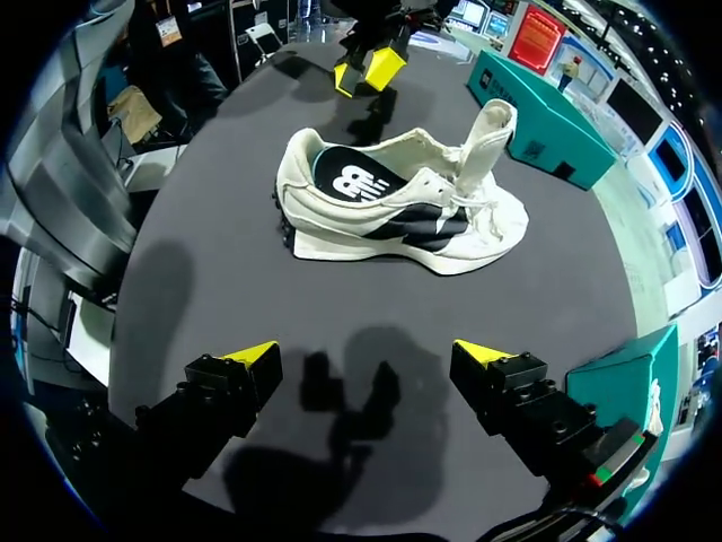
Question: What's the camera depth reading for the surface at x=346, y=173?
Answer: 0.205 m.

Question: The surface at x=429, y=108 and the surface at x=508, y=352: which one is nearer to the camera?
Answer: The surface at x=508, y=352.

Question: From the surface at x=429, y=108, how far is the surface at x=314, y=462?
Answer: 0.594 m.

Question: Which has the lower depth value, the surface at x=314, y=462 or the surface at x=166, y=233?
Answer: The surface at x=314, y=462.

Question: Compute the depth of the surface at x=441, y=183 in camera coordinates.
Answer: 0.173 m.

